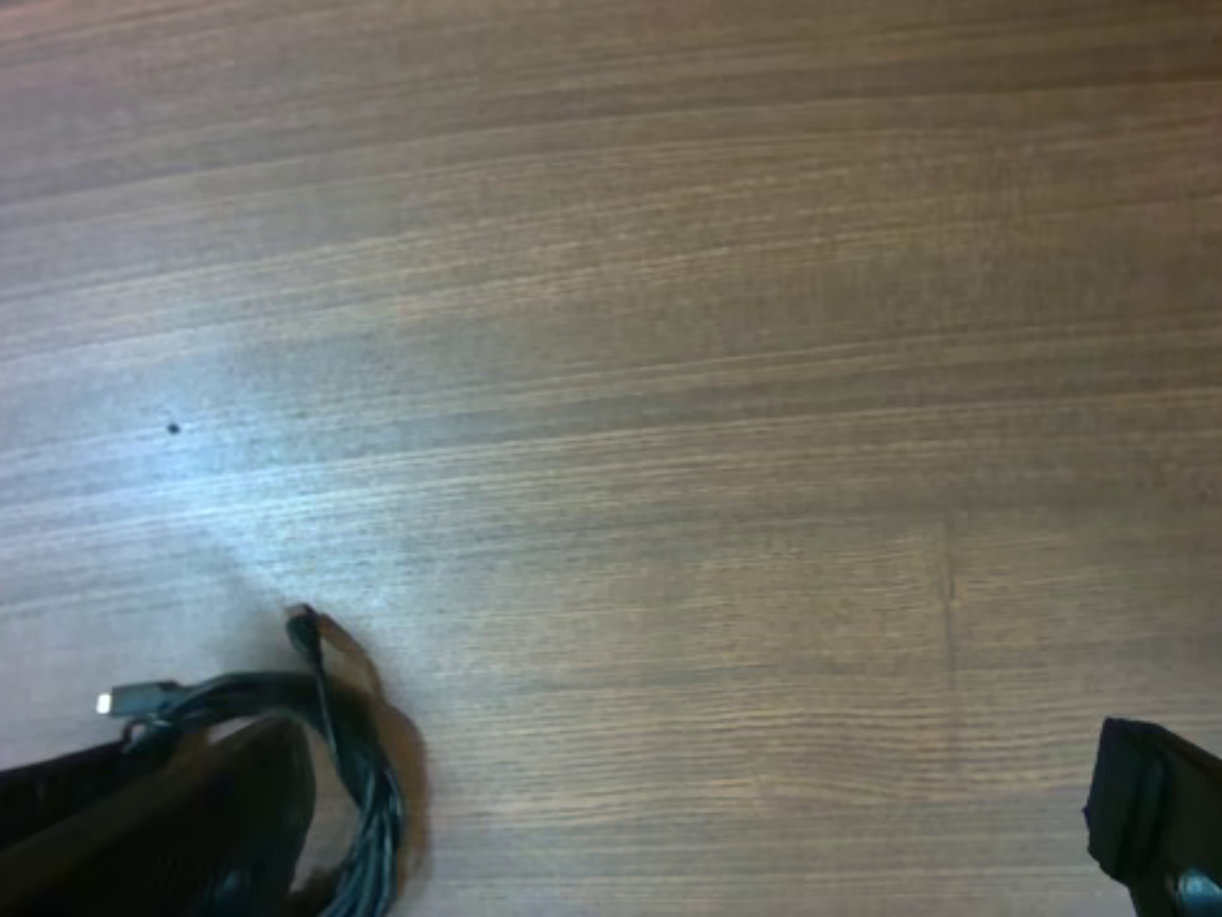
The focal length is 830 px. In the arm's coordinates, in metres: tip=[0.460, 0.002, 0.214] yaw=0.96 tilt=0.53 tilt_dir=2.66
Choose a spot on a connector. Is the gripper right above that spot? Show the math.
Connector: pixel (143, 699)
Where the gripper would land: (761, 605)
Gap right in the picture ≈ -0.255 m
Gap up in the picture ≈ -0.043 m
Picture right, in the arm's axes = (cos(yaw), sin(yaw)) = (cos(0.96), sin(0.96)) = (0.574, 0.819)
Picture up, in the arm's axes = (-sin(yaw), cos(yaw)) = (-0.819, 0.574)
Move = gap right × picture right + gap up × picture up = -0.255 × (0.574, 0.819) + (-0.043) × (-0.819, 0.574) = (-0.111, -0.234) m
New position = tip + move = (0.460, 0.002) + (-0.111, -0.234) = (0.349, -0.232) m
Distance to move = √((-0.111)² + (-0.234)²) = 0.259 m
Lined up (within 0.02 m)? 0.259 ≥ 0.02, so no
